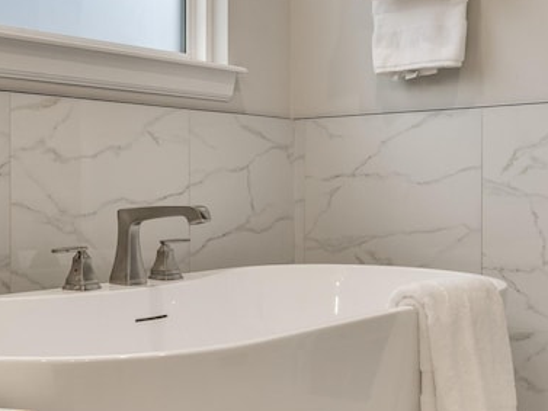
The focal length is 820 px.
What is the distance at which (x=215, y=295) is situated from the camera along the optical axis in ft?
6.94

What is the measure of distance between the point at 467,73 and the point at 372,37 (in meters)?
0.31

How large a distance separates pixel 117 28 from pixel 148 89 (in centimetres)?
23

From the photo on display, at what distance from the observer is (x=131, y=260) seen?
6.41 feet

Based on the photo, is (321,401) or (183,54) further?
(183,54)

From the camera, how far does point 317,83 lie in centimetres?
264

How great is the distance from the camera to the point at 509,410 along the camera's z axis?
1.71 metres

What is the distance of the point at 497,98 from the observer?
7.44ft

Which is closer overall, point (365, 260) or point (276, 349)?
point (276, 349)

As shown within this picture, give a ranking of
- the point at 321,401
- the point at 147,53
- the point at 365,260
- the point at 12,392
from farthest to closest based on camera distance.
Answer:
1. the point at 365,260
2. the point at 147,53
3. the point at 321,401
4. the point at 12,392

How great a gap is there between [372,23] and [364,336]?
1293 mm

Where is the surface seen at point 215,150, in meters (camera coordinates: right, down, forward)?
(-0.17, -0.16, 2.40)

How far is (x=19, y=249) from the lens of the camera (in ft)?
6.16

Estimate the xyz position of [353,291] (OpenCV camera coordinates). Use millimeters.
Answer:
(212, 229, 2204)

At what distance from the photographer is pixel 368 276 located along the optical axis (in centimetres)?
220

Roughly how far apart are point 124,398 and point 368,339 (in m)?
0.51

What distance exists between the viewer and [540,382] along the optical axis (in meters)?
2.21

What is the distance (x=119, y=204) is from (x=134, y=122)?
0.73ft

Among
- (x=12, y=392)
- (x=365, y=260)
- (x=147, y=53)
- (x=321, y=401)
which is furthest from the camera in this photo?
(x=365, y=260)

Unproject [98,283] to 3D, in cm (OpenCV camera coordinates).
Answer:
(-41, 18, 187)

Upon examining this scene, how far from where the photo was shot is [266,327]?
221 cm

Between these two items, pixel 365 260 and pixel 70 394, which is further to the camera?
pixel 365 260

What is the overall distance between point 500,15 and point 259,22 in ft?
2.42
